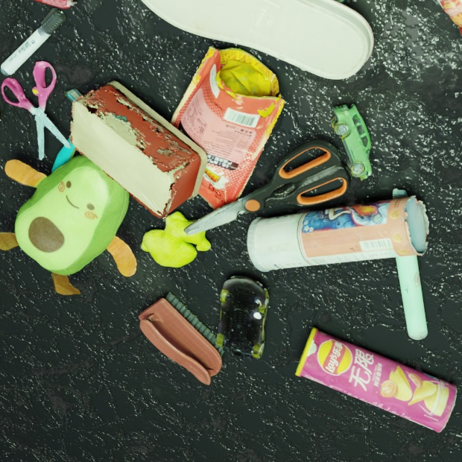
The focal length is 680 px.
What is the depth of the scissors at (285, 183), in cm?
84.2
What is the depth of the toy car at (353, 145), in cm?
78.5
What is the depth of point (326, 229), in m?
0.792
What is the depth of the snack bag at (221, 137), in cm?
83.0
